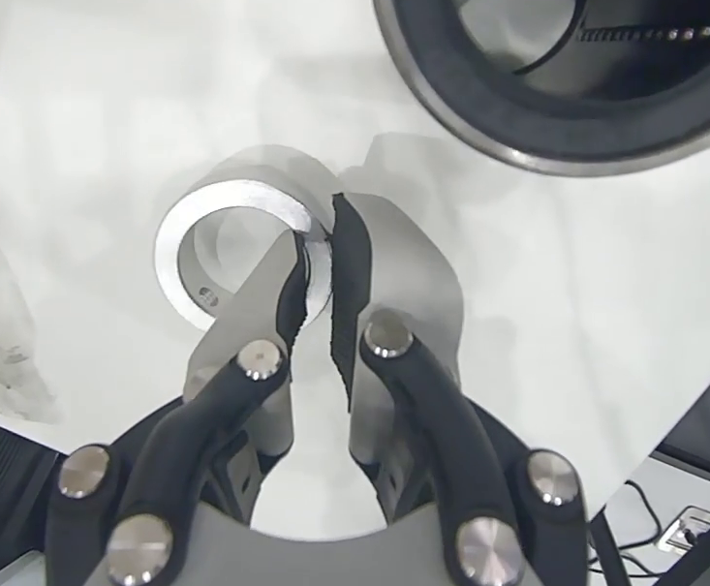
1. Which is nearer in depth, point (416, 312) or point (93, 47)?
Between point (416, 312) and point (93, 47), the one more in the foreground is point (416, 312).
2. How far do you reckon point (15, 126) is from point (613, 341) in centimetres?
The estimated distance from point (613, 341) to point (15, 126) is 19.3 cm.
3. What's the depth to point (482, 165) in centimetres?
Point (482, 165) has a depth from the camera of 12.0 cm.
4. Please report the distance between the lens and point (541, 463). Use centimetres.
The picture puts point (541, 463) at a depth of 7.7 cm.
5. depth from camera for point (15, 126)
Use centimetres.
The depth of point (15, 126) is 12.9 cm.
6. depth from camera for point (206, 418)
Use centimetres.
The distance between the lens and point (206, 418) is 7.9 cm.
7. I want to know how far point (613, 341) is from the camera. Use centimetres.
Relative to the camera, point (613, 341) sits at a depth of 14.1 cm.
